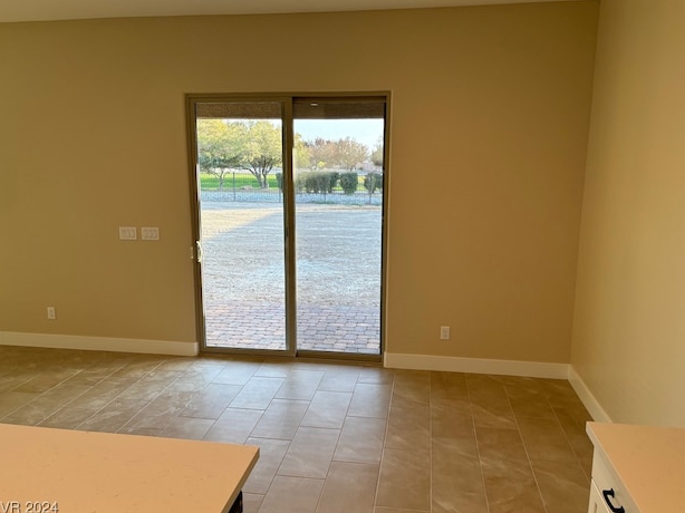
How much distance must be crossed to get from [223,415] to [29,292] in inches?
102

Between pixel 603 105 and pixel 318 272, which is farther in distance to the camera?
pixel 318 272

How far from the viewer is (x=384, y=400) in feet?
11.2

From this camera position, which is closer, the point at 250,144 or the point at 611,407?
the point at 611,407

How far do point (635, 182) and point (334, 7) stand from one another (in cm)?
245

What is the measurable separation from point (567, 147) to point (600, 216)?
25.2 inches

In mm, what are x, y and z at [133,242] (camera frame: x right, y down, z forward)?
(-1892, -126, 4177)

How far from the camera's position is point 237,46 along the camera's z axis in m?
3.76

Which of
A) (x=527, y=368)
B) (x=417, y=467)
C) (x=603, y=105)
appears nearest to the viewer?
(x=417, y=467)

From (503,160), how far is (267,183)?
196 cm

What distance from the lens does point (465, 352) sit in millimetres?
3913

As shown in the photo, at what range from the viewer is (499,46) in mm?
3465

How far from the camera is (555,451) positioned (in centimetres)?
276

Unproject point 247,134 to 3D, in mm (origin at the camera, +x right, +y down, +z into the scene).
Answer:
(-821, -1052, 3970)

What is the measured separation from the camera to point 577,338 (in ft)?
11.8

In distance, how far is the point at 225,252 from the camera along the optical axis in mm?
4169

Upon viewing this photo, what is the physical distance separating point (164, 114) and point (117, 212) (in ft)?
3.22

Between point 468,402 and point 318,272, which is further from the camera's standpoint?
point 318,272

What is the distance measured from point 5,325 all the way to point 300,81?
369 centimetres

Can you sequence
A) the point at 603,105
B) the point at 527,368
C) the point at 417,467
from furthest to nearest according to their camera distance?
the point at 527,368, the point at 603,105, the point at 417,467

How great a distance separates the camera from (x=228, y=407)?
3.29 metres

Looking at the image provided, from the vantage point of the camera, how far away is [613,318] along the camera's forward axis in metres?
2.93

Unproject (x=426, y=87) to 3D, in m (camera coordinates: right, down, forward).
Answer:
(0.66, -1.32, 3.60)
